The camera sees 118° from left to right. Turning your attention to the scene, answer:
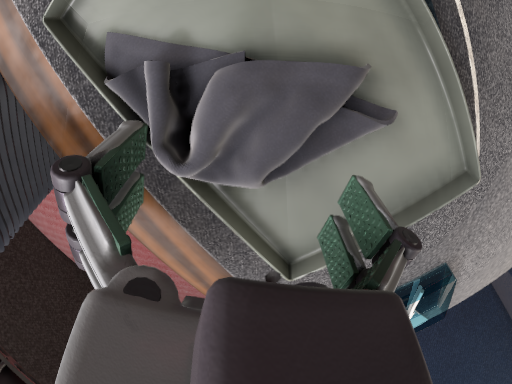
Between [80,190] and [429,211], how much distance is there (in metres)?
0.307

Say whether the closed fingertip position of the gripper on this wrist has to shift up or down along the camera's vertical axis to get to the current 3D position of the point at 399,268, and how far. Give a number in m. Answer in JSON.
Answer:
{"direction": "down", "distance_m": 0.032}

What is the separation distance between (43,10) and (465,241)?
89.9cm

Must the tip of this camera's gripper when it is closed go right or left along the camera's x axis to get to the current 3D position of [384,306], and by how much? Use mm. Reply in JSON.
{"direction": "right", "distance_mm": 26}

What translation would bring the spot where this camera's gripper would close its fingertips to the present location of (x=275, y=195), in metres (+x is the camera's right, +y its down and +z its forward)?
(0.028, 0.006, 0.138)

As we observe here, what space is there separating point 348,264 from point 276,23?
192 mm

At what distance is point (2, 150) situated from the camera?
383mm

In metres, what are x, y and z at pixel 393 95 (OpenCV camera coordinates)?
(0.131, -0.092, 0.199)

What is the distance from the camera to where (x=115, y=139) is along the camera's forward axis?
0.090 metres

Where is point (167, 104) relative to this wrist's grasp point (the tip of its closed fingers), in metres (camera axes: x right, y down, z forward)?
(-0.066, -0.070, 0.051)

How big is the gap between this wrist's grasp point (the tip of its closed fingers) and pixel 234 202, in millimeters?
150

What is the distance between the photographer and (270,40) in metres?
0.186

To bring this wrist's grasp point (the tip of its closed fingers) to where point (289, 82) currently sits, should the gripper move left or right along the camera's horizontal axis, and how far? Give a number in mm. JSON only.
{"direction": "right", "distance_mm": 34}

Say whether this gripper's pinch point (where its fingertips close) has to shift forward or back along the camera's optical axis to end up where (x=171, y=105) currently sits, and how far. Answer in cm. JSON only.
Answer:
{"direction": "forward", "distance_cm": 5.6}

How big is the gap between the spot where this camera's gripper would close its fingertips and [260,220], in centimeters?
16.5

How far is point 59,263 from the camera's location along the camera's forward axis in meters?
1.421

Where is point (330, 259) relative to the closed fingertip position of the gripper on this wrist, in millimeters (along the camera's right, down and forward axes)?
(50, 41, -1)

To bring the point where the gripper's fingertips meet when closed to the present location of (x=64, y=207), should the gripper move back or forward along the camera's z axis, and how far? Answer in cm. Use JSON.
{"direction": "back", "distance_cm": 6.7}

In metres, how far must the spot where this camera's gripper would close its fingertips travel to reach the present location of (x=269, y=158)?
0.077

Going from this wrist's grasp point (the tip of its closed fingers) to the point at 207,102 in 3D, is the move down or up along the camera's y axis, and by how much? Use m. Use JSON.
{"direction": "up", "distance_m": 0.070}
